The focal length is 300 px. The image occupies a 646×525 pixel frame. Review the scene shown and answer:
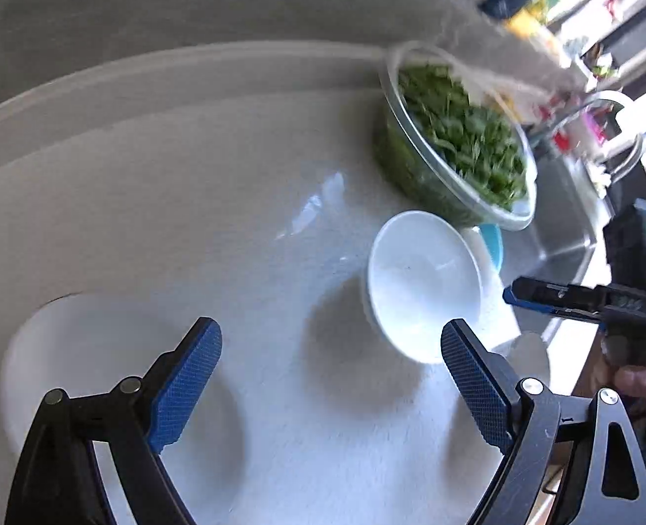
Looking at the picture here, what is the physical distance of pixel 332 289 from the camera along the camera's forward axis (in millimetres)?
275

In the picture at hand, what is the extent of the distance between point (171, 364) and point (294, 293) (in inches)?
7.12

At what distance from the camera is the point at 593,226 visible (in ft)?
2.48

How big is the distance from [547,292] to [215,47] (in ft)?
1.33

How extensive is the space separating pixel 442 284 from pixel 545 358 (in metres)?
0.21

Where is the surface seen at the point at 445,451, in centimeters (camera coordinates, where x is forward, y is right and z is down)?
(27.6, 13.5, 21.5)

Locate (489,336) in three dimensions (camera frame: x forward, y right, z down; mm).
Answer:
(350, 217, 99)

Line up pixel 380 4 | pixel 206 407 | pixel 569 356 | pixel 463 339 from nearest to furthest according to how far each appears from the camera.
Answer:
pixel 463 339 → pixel 206 407 → pixel 380 4 → pixel 569 356

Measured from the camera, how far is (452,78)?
0.38 metres

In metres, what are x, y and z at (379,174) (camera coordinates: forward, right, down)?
(0.341, 0.065, -0.102)

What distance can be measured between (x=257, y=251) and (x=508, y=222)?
278 mm

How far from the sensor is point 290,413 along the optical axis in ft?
0.75

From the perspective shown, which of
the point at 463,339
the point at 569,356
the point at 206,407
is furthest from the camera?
the point at 569,356

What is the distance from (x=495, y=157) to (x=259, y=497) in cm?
46.7

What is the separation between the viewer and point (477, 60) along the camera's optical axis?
1.470 feet

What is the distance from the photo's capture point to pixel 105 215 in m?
0.20

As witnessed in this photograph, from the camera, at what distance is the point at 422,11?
0.29 m

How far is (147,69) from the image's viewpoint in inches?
8.57

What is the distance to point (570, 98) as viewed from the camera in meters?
0.71

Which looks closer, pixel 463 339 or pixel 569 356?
pixel 463 339

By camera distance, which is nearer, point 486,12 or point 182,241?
point 182,241

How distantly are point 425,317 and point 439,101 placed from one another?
0.903ft
